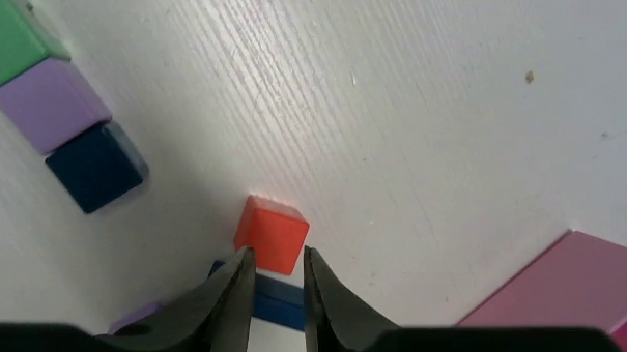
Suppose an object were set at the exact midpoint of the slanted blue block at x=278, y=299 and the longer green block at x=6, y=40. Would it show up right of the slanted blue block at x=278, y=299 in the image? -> no
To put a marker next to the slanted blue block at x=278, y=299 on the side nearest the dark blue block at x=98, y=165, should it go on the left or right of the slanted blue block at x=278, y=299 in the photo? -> left
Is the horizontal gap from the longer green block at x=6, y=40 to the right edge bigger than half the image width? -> yes
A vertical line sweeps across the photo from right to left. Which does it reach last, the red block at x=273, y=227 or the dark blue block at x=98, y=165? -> the dark blue block
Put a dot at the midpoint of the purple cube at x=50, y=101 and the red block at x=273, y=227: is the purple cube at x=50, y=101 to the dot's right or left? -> left
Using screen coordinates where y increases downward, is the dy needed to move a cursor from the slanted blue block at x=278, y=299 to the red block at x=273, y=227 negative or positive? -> negative
